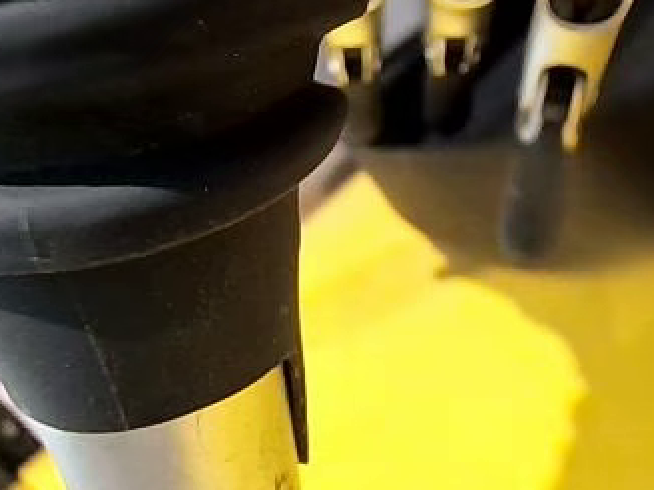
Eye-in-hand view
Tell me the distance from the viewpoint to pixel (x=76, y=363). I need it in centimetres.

6.9 centimetres

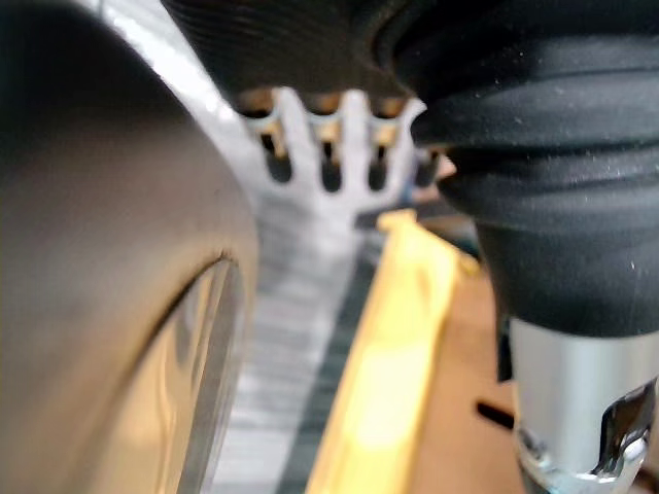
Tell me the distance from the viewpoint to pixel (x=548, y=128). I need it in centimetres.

6.4 centimetres

